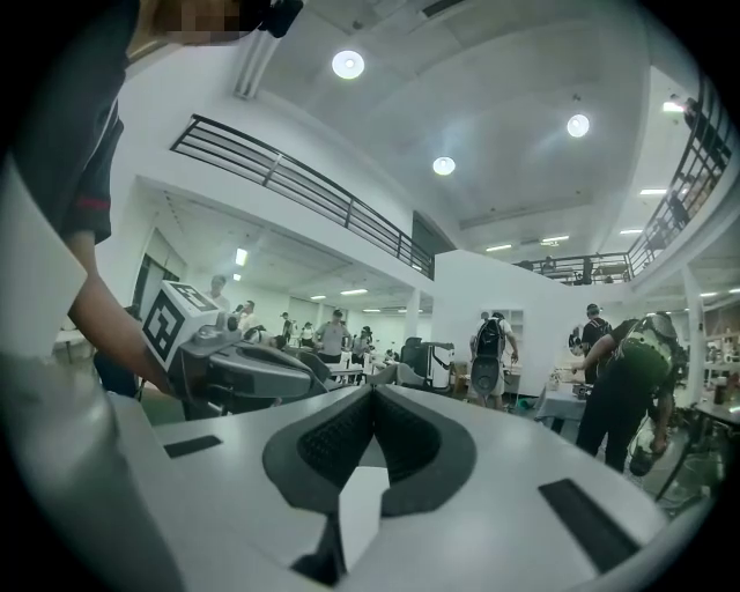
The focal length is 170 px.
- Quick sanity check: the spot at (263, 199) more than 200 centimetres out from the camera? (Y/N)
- Y
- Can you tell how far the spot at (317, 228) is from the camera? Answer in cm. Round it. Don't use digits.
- four hundred centimetres
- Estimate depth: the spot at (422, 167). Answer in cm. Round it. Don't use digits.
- five hundred sixty-six centimetres
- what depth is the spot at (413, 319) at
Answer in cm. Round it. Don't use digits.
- six hundred fourteen centimetres
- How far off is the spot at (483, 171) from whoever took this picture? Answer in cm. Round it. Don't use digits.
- five hundred thirty-nine centimetres
